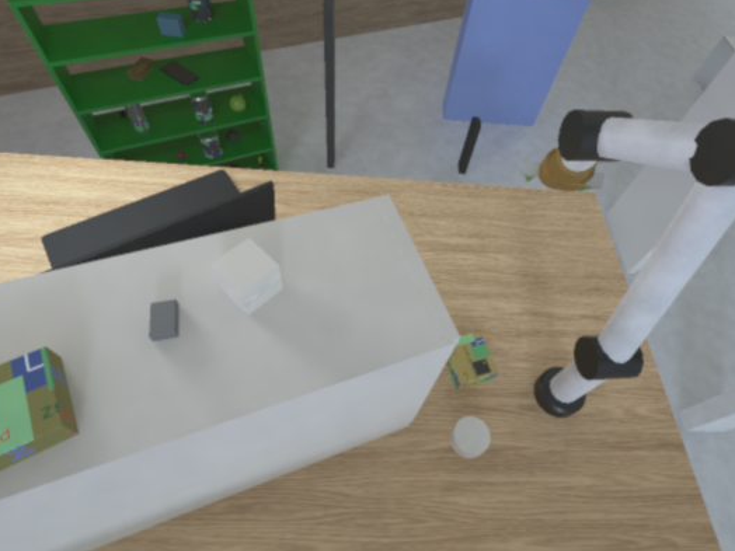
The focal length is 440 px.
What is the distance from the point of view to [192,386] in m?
0.390

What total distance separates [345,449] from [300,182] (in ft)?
1.822

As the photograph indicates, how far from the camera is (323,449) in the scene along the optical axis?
61.3cm

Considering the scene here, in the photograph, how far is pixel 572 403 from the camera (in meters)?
0.702

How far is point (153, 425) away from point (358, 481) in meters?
0.377

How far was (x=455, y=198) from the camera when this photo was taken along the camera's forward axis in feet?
3.167

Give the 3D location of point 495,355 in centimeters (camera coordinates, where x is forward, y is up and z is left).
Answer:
(77.6, -14.1, -22.9)

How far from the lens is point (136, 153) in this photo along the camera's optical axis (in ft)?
6.310

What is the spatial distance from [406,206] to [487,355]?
0.367m

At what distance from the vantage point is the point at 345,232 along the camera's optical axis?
0.485 metres

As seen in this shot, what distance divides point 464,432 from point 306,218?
0.416 meters

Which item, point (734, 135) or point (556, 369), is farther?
point (556, 369)

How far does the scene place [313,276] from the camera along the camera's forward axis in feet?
1.486

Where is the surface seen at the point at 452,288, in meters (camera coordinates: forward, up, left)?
(0.843, -0.023, -0.165)

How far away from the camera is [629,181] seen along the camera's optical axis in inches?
90.39

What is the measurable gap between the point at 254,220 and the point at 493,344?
0.465m

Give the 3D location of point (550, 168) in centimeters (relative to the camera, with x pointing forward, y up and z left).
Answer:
(63.2, 15.8, -27.1)

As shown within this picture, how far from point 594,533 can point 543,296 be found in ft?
1.291

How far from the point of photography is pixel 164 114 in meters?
1.803
